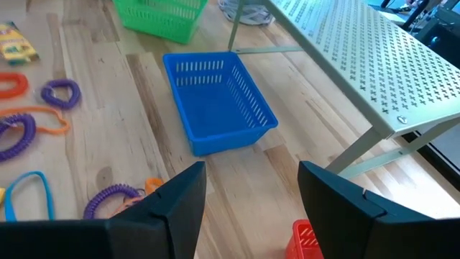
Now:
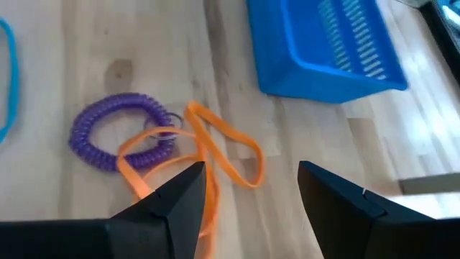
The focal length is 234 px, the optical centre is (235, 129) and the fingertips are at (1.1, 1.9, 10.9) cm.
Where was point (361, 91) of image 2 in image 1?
[257, 134]
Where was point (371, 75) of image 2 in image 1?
[261, 122]
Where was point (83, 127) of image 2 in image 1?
[89, 213]
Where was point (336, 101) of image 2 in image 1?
[249, 144]
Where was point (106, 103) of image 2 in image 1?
[99, 196]
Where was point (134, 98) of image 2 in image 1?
[114, 188]
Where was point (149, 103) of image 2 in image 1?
[124, 187]
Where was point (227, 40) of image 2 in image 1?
[166, 132]
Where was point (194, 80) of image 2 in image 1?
[149, 164]
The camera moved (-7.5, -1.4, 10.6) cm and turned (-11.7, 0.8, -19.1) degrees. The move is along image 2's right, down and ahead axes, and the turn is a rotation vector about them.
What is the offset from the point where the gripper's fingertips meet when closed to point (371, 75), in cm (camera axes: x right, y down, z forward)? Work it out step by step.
Match in image 1: (261, 122)
Lens distortion: small
Without the rotation = (261, 122) rotated by (11.7, -0.8, 19.1) degrees = (267, 83)
Disparity in x = 267 - 371 = -104 px
Pixels from centre = 267 - 235 = 32 px
Depth = (focal length · move right - pixels from centre · move ahead) / disparity = (234 · (-7.5) - 32 · 10.6) / (-104) = (-1755 - 339.2) / (-104) = -2094.2 / (-104) = 20.1 cm
Right of the camera ≈ 11.8 cm
Down from the camera ≈ -4.6 cm
Offset = (right, down, depth) - fingertips = (11.8, -4.6, 20.1) - (1.1, 1.9, 10.9) = (10.7, -6.5, 9.2) cm
Would closing now pinch that exact spot? no
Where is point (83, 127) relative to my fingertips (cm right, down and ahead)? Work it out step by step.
Match in image 1: (89, 213)
Lens distortion: small
Without the rotation = (89, 213) rotated by (11.7, -0.8, 19.1) degrees = (78, 113)
Disparity in y = 113 - 127 = -14 px
Pixels from centre = 113 - 129 = -16 px
Depth = (focal length · move down - pixels from centre · move ahead) / disparity = (234 · (-1.4) - (-16) · 10.6) / (-14) = (-327.6 - (-169.6)) / (-14) = -158 / (-14) = 11.3 cm
Right of the camera = (x - centre x) · depth / focal length = (83 - 235) · 11.3 / 234 = -7.3 cm
Down from the camera = (y - centre y) · depth / focal length = (127 - 129) · 11.3 / 234 = -0.1 cm
Offset = (right, down, depth) - fingertips = (-7.3, -0.1, 11.3) - (1.1, 1.9, 10.9) = (-8.4, -2.0, 0.4) cm
Would closing now pinch that exact spot? no
